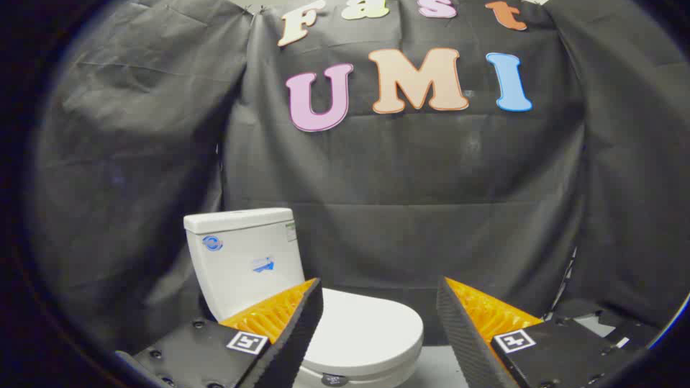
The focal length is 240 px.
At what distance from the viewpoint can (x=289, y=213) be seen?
0.750 meters

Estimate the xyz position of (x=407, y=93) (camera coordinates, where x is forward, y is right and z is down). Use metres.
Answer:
(0.755, 0.212, -0.415)

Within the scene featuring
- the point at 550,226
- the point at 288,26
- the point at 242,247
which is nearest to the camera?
the point at 242,247

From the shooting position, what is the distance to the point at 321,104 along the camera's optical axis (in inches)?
34.35

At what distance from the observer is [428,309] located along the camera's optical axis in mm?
775

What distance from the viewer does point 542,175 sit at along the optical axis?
67.9 centimetres

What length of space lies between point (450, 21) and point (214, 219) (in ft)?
3.991

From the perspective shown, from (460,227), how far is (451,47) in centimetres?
82.7

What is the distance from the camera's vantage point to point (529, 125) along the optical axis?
0.655 metres

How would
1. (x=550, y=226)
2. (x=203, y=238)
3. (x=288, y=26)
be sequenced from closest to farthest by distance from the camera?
(x=203, y=238)
(x=550, y=226)
(x=288, y=26)

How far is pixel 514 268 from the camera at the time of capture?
2.280 ft

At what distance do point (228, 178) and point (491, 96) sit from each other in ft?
3.751

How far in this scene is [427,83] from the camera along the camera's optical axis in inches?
28.72

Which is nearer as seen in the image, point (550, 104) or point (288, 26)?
point (550, 104)

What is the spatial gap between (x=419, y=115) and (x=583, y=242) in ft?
3.269

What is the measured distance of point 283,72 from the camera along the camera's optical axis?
93.2 centimetres

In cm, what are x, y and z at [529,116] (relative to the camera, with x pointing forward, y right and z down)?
(64.9, 69.1, -35.0)

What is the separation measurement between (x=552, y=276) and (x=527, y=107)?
0.829m

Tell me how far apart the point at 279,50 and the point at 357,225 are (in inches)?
40.61

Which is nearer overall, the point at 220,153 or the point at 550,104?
the point at 550,104

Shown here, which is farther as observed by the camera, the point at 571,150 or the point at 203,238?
the point at 571,150

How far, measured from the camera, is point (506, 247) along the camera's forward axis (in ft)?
2.347

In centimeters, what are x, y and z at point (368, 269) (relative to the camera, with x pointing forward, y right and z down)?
(85.4, 8.2, 33.0)
